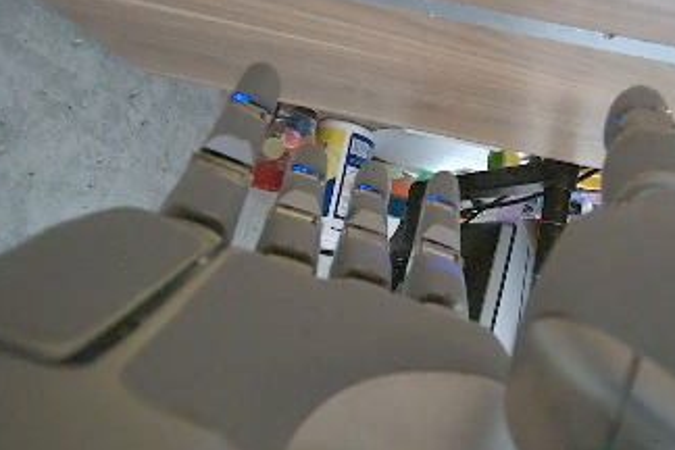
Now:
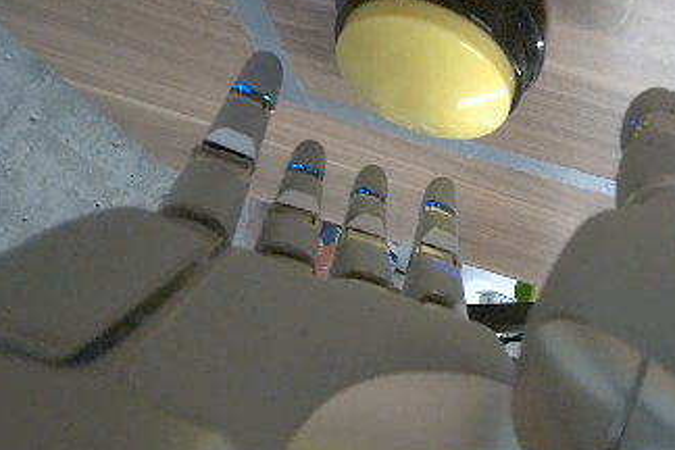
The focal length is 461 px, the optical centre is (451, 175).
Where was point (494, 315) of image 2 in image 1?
[469, 184]
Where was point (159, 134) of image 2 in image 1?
[118, 27]
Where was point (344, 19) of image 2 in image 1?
out of view
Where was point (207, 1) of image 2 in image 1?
out of view
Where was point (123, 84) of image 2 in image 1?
out of view
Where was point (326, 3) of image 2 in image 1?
out of view
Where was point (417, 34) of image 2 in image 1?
out of view
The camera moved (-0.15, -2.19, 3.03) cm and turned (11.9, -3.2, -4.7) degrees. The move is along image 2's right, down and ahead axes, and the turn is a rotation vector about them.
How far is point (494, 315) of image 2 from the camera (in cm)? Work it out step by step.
Match in image 1: (469, 184)
Lens distortion: small, but non-square pixels can throw off triangulation
Depth by eye ~ 63.0 cm
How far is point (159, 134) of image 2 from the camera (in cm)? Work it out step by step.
Match in image 1: (118, 27)
Lens distortion: small, but non-square pixels can throw off triangulation
Depth by eye ~ 43.0 cm
